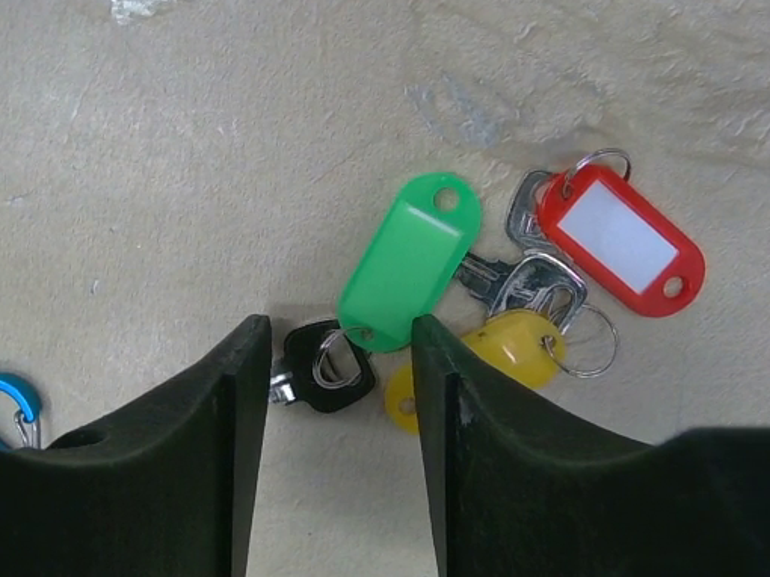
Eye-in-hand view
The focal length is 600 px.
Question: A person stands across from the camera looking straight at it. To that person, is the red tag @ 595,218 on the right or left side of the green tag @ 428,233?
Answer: left

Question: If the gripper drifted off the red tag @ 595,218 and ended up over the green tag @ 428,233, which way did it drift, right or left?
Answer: left

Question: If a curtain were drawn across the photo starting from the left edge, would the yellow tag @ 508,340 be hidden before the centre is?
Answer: no

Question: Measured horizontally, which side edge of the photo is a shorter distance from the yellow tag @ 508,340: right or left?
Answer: right

